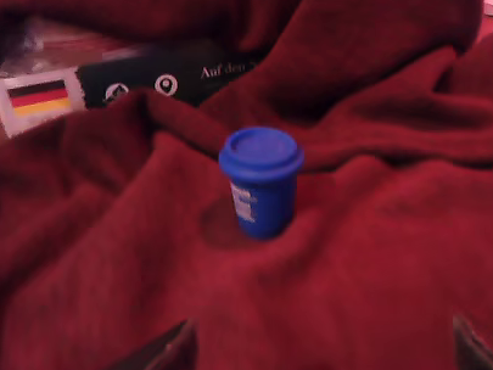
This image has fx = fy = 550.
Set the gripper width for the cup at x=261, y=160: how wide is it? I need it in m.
About 0.029 m
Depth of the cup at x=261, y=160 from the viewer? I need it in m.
About 0.225 m
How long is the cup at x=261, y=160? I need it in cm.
About 4.6 cm
